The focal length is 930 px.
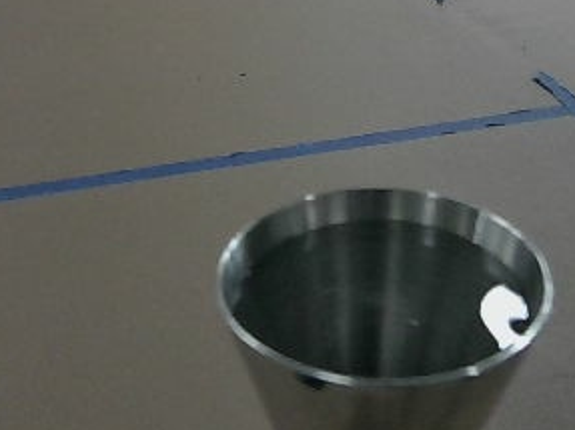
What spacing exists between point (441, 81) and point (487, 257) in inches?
13.04

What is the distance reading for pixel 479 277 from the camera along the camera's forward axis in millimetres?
144

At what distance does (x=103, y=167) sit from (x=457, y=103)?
0.169m

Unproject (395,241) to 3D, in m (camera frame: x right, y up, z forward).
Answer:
(0.017, -0.004, 0.150)

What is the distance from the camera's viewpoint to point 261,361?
124mm

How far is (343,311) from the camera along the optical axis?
0.494 ft

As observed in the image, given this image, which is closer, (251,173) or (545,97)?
(251,173)

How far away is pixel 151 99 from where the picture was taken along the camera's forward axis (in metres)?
0.449

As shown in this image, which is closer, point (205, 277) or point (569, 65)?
point (205, 277)

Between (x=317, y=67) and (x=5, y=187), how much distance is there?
0.564 ft

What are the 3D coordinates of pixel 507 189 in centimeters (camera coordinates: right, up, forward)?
(9.0, 1.1, 37.7)

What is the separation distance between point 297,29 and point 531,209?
207mm

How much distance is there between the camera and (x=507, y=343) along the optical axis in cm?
13.6

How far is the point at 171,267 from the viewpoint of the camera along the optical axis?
33.7 centimetres

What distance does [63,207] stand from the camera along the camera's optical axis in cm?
37.1

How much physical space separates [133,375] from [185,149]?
13.9cm

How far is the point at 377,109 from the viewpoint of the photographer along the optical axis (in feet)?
1.439

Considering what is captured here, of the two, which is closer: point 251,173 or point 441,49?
point 251,173

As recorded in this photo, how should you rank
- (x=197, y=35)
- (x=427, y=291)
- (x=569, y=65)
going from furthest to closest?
(x=197, y=35) > (x=569, y=65) > (x=427, y=291)

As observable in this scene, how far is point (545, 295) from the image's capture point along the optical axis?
13.2 centimetres

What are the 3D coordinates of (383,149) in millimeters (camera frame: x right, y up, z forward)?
(42, 29, 405)

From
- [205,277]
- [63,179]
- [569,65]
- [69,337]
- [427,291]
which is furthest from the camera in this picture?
[569,65]

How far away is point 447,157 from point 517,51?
12.7cm
